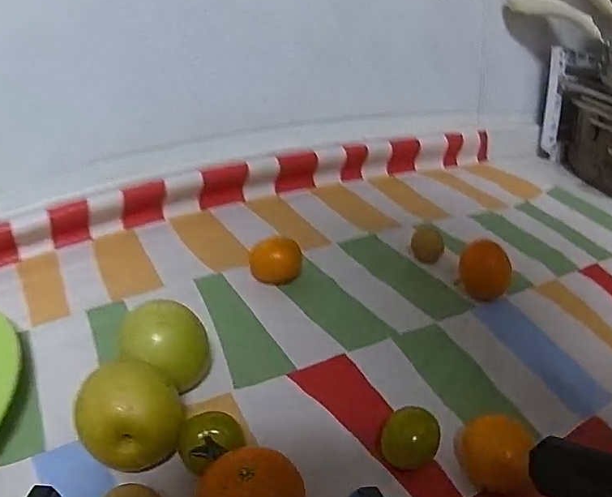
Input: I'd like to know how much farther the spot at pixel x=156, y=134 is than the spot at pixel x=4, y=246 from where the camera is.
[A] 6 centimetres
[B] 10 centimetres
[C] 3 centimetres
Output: [A] 6 centimetres
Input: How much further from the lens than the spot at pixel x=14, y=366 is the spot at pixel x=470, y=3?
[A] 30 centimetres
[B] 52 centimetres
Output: [A] 30 centimetres
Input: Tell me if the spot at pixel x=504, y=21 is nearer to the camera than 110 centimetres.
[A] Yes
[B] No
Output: [A] Yes
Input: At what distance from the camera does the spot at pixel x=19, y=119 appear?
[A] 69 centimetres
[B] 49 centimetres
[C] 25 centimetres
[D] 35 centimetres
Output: [D] 35 centimetres
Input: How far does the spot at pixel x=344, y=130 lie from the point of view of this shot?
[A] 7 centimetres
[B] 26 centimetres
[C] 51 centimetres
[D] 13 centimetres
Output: [C] 51 centimetres
